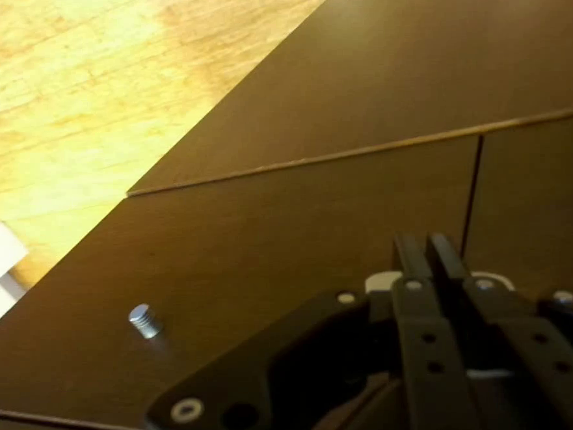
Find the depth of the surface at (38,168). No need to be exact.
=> Approx. 6 ft.
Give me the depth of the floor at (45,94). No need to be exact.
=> Approx. 5 ft.
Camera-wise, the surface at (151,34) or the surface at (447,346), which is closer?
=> The surface at (447,346).
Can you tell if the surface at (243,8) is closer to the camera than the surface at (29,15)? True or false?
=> True.
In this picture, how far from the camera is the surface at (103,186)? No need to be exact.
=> Approx. 6 ft.
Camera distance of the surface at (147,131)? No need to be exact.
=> Approx. 5 ft.
